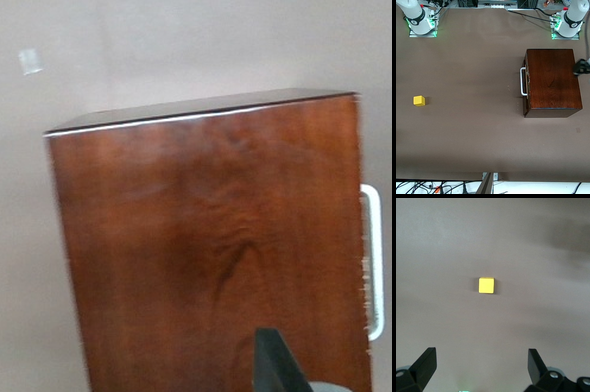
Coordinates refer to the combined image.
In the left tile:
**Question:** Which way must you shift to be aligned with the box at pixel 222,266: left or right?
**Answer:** That's right.

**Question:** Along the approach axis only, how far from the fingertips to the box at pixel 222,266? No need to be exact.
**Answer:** Looks like 227 mm.

